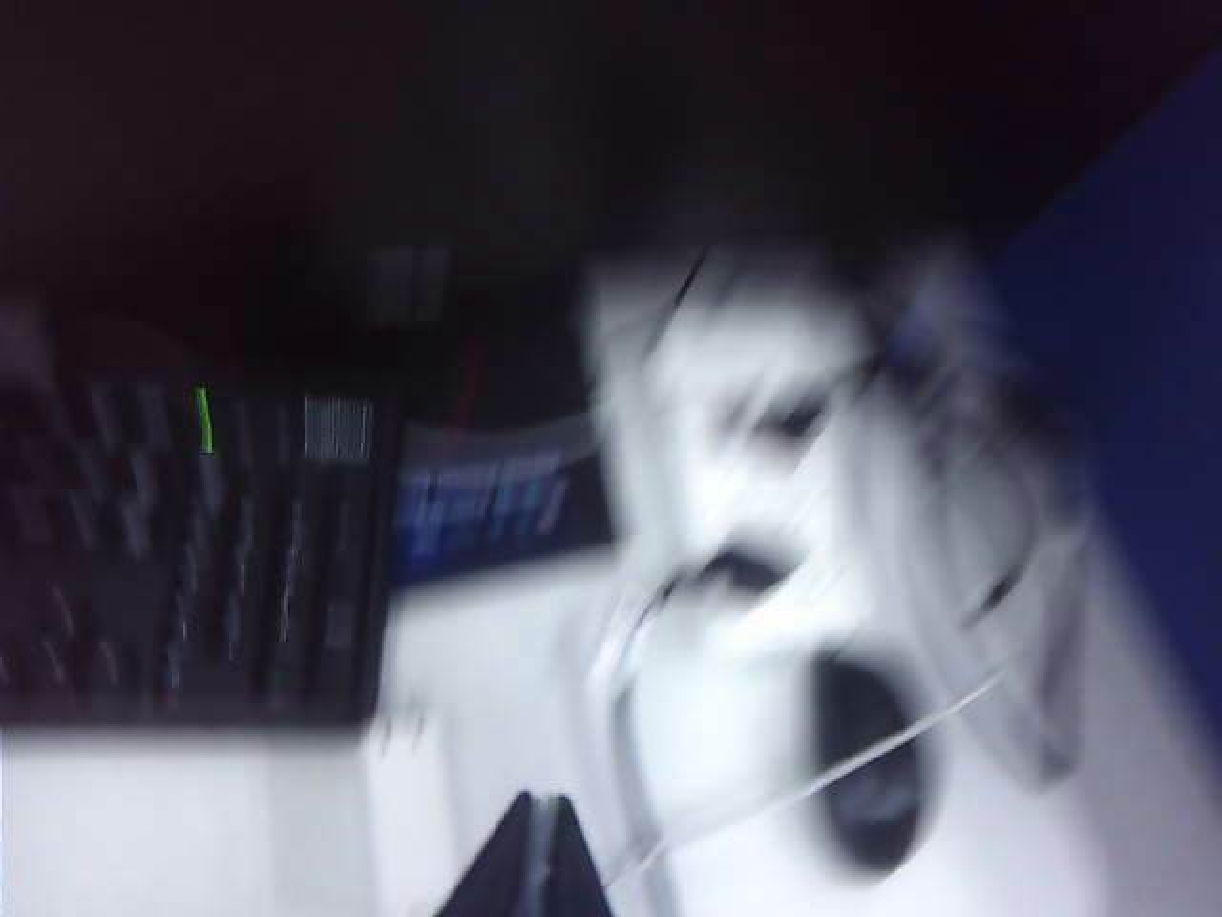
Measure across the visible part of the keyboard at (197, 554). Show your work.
True span ~ 15.3 cm
Endpoints: (196, 722), (199, 371)
Span in the image = sqrt((199 - 196)**2 + (722 - 371)**2) = 351 px
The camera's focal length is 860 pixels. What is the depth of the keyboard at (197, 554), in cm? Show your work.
Depth = focal length * true span / span in the image = 860 * 15.3 / 351 = 37.5 cm
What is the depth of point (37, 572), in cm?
34.6
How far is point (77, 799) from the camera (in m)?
0.347
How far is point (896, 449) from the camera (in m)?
0.558
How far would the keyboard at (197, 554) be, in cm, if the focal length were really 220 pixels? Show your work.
Depth = focal length * true span / span in the image = 220 * 15.3 / 351 = 9.6 cm
